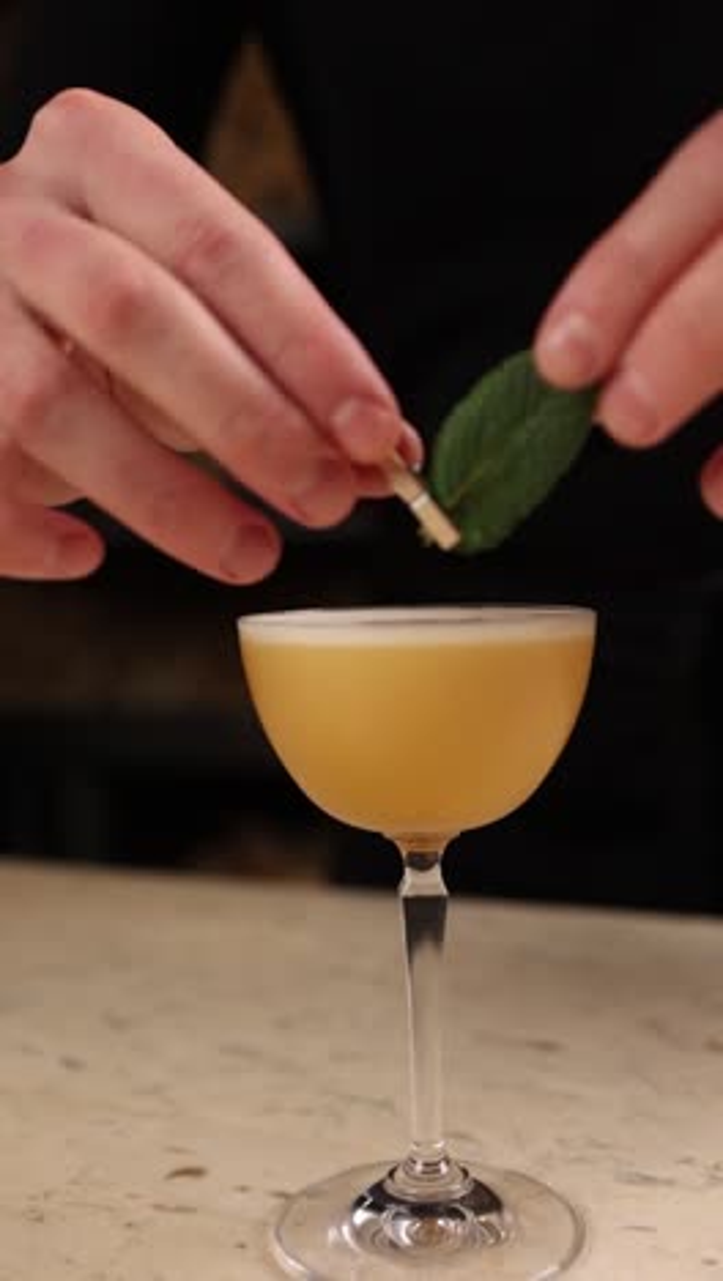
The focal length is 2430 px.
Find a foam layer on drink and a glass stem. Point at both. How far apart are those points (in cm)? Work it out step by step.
Foam layer on drink: at (420, 625), depth ~ 58.6 cm
Glass stem: at (425, 1025), depth ~ 62.6 cm
Difference across the image ~ 10.3 cm
Depth difference = 62.6 - 58.6 = 4.0 cm
Total distance = sqrt(difference across the image**2 + depth difference**2) = sqrt(10.3**2 + 4.0**2) = 11.0 cm
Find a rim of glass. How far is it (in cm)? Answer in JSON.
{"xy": [412, 617], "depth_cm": 60.2}
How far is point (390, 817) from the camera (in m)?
0.624
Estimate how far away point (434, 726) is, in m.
0.600
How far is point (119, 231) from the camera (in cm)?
60.4
